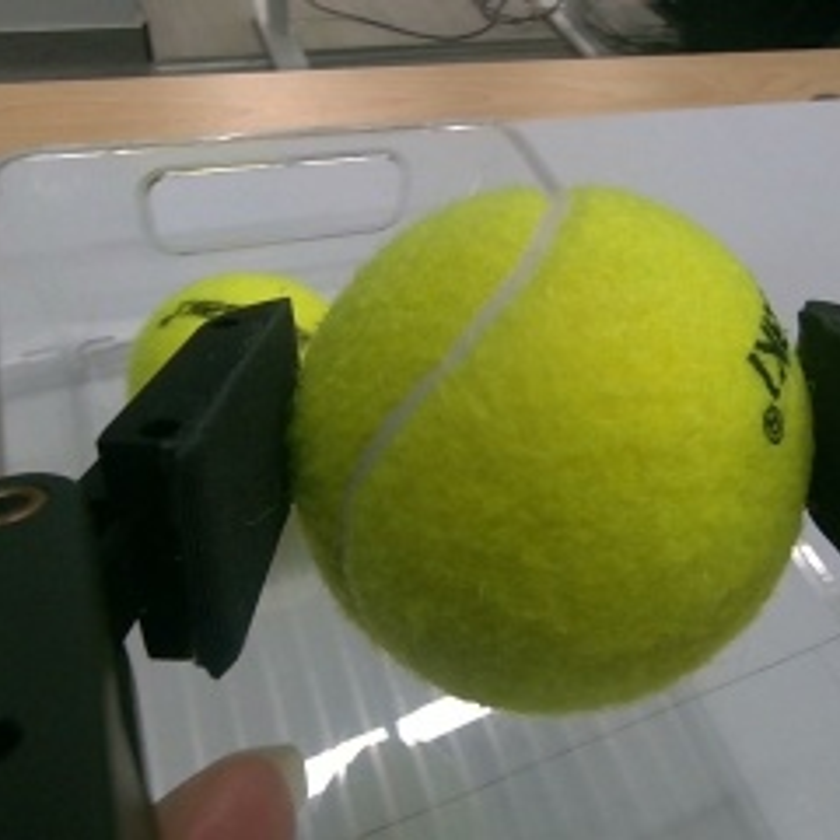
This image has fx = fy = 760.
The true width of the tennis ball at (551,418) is 6.6cm.
